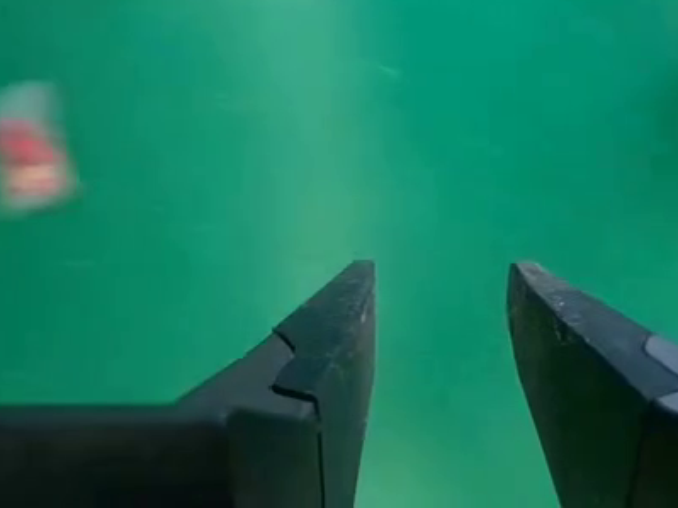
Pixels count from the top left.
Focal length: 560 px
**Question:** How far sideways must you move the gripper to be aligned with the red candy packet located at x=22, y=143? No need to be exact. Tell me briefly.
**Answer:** About 23 cm to the left, I think.

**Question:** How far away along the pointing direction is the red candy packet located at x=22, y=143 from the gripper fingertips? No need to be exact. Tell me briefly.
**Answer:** The red candy packet located at x=22, y=143: 21 cm.

